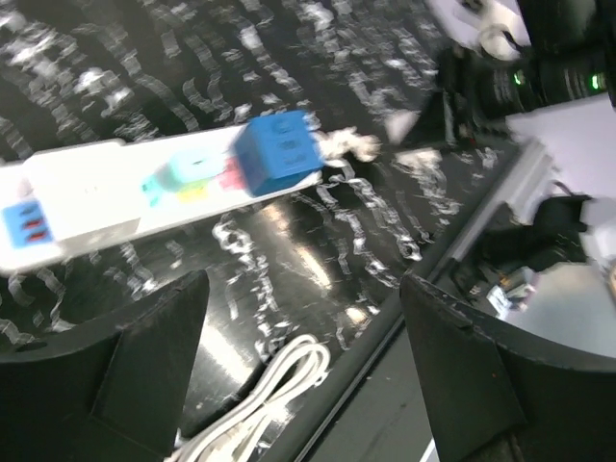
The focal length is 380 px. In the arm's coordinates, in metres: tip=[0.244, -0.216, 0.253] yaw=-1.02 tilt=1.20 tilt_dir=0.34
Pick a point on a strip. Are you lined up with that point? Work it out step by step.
Strip: pixel (87, 192)
Spot straight below the gripper: (184, 316)
Gap right in the image ≈ -0.090 m
Gap up in the image ≈ 0.073 m
Image right, in the arm's axes = (cos(yaw), sin(yaw)) = (cos(-1.02), sin(-1.02)) = (0.523, -0.852)
Image up, in the arm's axes = (-sin(yaw), cos(yaw)) = (0.852, 0.523)
Move = gap right · image right + gap up · image up = -0.090 · (0.523, -0.852) + 0.073 · (0.852, 0.523) = (0.015, 0.115) m
New position = tip + move = (0.244, -0.216) + (0.015, 0.115) = (0.259, -0.101) m
Distance to move = √(0.015² + 0.115²) = 0.116 m
Lined up (within 0.02 m)? 0.116 ≥ 0.02, so no
